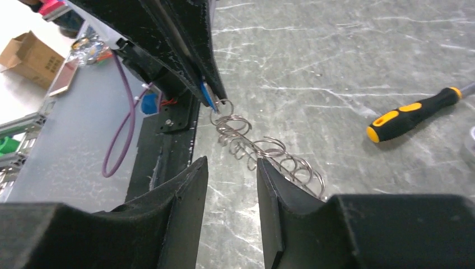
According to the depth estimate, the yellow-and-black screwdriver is 26.3 centimeters from the camera.
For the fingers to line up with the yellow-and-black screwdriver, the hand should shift 17.6 centimeters right.
